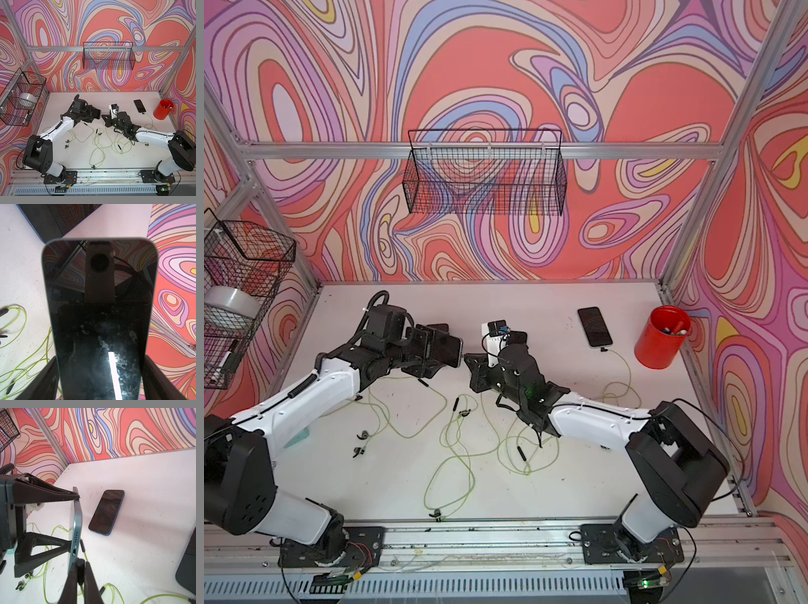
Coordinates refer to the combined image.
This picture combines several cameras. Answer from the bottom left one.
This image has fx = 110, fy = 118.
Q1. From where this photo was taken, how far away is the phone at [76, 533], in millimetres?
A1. ~108 mm.

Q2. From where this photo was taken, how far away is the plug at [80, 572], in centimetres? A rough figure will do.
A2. ~8 cm.

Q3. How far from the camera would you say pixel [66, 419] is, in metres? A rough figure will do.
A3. ~0.52 m.

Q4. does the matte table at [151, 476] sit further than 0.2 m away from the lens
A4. Yes.

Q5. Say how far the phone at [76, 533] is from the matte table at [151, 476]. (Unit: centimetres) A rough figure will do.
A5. ~34 cm.

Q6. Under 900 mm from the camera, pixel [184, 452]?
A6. Yes.

